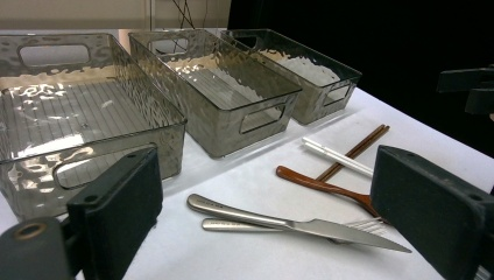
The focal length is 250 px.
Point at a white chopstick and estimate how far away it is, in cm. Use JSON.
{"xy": [341, 159], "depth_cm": 37.9}
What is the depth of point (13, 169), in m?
0.178
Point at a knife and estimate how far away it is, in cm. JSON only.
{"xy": [323, 229], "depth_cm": 26.0}
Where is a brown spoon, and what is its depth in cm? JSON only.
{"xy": [286, 173], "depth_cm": 32.8}
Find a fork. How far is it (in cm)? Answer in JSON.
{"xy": [371, 225], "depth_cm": 29.7}
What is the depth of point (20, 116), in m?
0.316
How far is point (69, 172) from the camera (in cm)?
26.6
